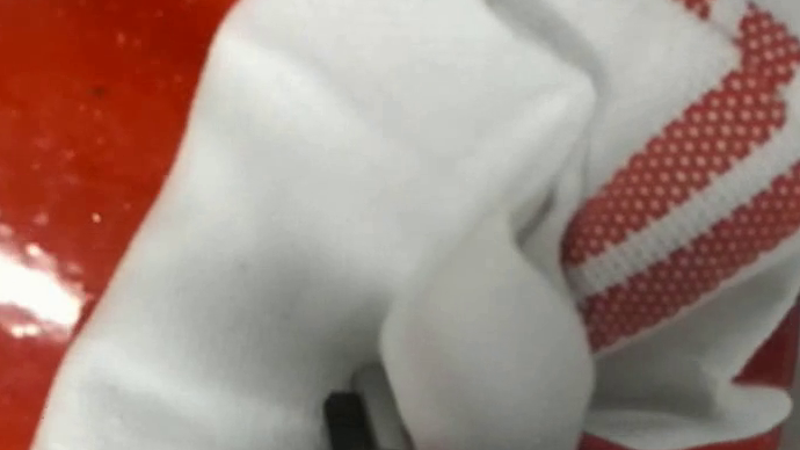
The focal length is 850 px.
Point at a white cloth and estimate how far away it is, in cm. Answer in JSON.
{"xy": [516, 186], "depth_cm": 13.9}
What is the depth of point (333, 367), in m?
0.158
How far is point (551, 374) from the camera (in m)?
0.128
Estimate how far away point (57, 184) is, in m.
0.174
